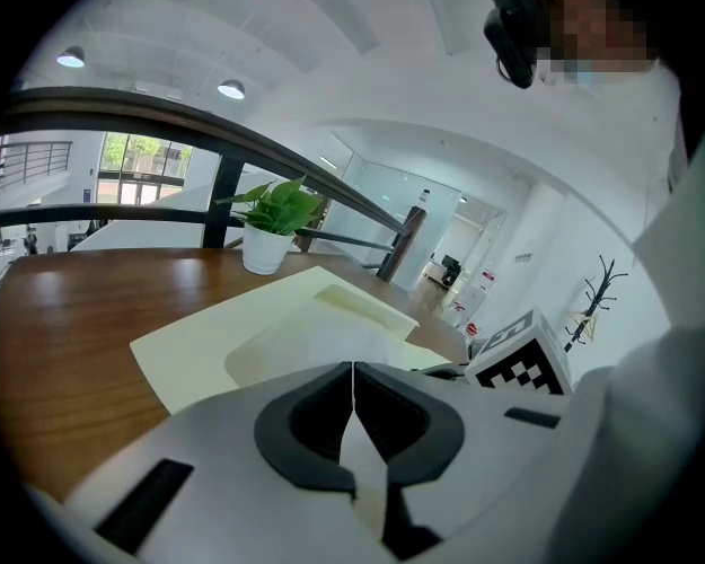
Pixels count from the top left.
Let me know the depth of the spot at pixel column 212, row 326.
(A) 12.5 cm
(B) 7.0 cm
(A)
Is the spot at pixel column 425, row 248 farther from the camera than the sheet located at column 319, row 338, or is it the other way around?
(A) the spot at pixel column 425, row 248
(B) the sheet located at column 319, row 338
(A)
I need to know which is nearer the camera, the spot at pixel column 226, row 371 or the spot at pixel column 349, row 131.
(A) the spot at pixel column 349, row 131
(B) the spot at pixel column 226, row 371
(B)
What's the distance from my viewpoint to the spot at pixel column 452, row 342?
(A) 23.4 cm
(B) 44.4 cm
(B)
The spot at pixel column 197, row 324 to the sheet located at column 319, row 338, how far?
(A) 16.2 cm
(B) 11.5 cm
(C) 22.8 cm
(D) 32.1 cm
(A)
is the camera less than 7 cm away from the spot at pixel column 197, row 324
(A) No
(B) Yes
(A)
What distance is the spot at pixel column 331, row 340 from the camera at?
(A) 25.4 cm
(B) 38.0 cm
(A)
